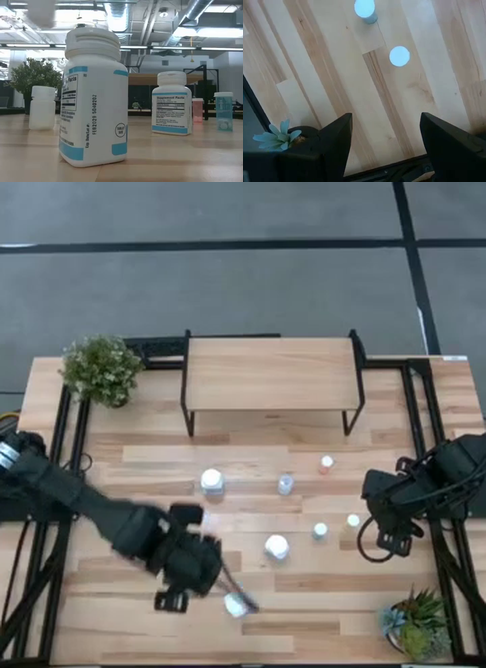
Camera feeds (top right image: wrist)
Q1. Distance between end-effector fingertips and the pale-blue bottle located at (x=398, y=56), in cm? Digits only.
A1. 12.7

